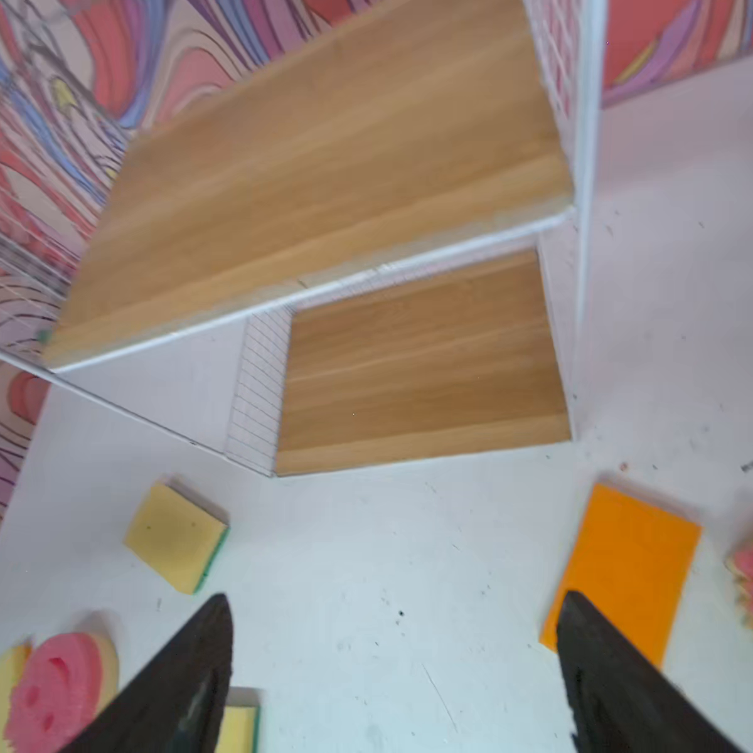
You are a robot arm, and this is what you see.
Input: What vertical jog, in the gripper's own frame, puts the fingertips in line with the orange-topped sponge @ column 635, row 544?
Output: Down 6 in.
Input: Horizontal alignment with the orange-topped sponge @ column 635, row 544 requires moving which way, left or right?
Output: Right!
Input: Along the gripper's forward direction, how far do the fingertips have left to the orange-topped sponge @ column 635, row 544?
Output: Roughly 6 in.
